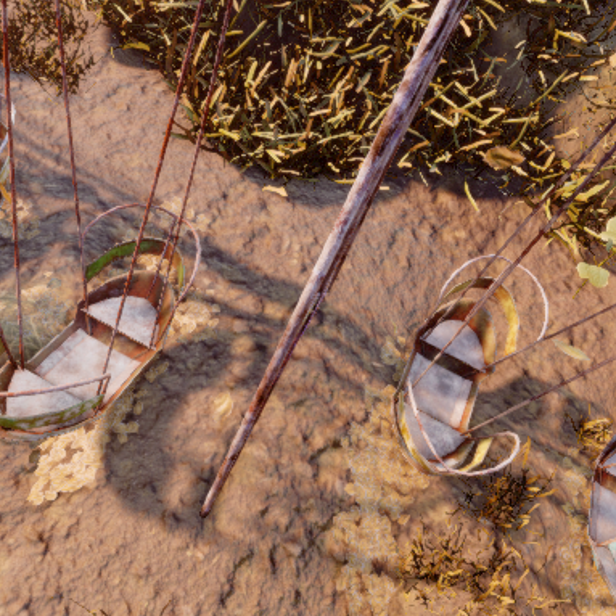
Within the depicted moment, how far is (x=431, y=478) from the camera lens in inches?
249

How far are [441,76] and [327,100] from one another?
194 cm

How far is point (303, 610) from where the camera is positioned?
514cm

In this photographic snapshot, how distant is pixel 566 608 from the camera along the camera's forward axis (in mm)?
5888

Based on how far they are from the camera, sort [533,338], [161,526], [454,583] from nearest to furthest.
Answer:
1. [161,526]
2. [454,583]
3. [533,338]

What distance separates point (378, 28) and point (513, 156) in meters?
5.12

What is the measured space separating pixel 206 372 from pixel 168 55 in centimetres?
520

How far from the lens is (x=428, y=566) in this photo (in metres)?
5.48

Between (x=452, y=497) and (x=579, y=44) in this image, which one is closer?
(x=452, y=497)

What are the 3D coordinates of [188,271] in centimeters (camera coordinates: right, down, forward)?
(-155, -52, 678)

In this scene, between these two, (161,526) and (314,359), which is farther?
(314,359)

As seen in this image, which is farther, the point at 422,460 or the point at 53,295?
the point at 53,295

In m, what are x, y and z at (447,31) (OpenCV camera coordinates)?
(0.72, -1.42, 2.47)

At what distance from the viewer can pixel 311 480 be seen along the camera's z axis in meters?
5.70

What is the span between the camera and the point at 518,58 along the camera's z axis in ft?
26.1

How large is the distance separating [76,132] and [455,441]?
667 centimetres

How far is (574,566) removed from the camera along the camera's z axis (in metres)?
6.00

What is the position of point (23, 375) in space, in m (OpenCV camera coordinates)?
(-2.66, 0.60, 5.00)

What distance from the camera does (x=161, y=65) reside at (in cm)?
841

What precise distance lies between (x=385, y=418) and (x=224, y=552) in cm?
248

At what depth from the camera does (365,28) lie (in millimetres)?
8169

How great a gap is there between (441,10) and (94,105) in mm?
7148

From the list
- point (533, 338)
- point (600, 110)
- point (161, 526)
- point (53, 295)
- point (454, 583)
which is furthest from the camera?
point (600, 110)
